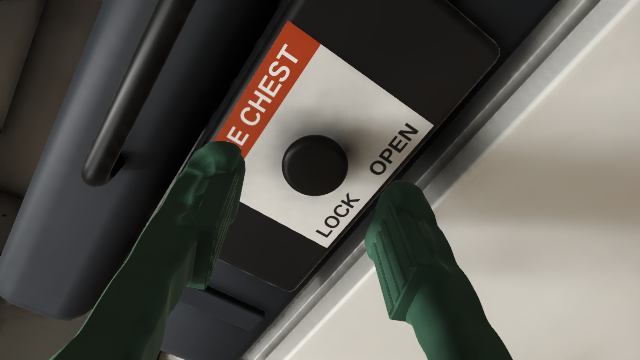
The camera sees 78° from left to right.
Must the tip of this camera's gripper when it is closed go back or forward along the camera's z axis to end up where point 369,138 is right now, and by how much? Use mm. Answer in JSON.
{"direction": "forward", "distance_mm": 27}

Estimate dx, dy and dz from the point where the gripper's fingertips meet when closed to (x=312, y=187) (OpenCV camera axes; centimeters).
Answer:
(0.1, -0.4, 2.1)

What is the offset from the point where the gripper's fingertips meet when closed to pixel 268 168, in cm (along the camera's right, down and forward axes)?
(-1.8, -1.2, 3.2)

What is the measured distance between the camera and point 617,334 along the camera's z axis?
0.679 ft

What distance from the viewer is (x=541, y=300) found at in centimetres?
19.3

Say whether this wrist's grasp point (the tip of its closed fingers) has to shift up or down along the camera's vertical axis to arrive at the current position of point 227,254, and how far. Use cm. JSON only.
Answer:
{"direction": "down", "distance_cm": 2.8}

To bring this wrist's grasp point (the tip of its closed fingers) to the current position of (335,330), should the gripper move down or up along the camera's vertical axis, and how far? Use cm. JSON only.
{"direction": "down", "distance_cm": 6.8}

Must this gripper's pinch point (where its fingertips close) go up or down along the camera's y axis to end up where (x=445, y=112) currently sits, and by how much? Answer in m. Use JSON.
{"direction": "up", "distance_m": 0.034}

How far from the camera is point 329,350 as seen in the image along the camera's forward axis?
0.206 m

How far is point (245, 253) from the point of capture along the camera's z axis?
7.49 inches

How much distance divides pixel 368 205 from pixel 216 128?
0.075 meters

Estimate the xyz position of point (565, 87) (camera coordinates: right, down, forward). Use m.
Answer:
(0.088, -0.033, 0.142)

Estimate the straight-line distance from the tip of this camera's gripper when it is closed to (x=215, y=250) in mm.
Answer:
44

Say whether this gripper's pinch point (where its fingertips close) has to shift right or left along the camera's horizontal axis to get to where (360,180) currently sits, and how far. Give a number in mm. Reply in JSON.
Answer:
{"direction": "right", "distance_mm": 21}

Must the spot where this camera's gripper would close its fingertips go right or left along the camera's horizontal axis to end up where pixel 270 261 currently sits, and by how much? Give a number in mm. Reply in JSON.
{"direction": "left", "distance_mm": 20}

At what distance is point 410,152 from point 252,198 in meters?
0.071

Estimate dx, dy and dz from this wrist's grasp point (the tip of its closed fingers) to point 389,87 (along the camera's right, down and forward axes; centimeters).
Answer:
(3.1, -4.3, 1.8)

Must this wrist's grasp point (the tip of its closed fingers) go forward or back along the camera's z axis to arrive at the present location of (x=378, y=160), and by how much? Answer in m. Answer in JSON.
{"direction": "forward", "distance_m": 0.032}

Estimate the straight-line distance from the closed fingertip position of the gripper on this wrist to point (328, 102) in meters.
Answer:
0.043

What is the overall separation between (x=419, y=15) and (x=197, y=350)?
224mm
